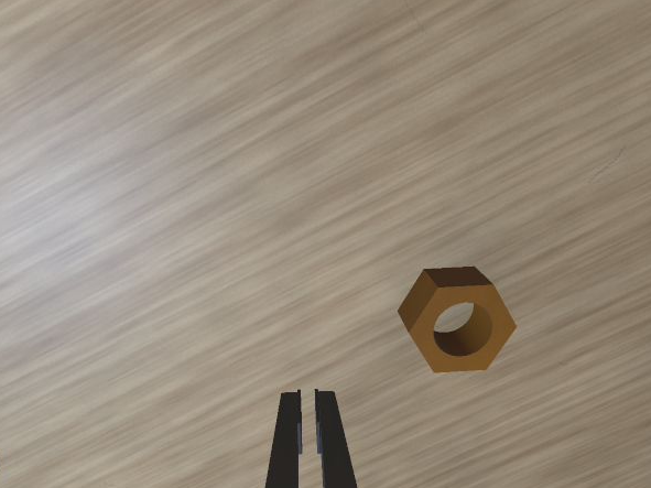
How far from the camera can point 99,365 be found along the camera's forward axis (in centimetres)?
22.0

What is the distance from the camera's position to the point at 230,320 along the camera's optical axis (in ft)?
0.72

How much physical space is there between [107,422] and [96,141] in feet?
0.42

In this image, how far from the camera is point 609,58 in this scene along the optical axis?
0.20m

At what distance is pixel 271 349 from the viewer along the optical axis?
0.23 m

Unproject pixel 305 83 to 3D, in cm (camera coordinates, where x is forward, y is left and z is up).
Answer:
(19.0, 0.8, 6.1)

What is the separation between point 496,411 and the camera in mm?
247

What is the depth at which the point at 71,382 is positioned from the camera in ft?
0.72

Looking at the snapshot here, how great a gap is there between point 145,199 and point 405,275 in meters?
0.11

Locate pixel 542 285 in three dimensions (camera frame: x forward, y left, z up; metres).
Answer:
(0.228, -0.095, -0.018)

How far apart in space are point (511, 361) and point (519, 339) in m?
0.01

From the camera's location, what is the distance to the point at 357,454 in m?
0.25

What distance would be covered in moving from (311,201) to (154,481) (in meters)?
0.16

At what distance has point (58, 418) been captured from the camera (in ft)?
0.74
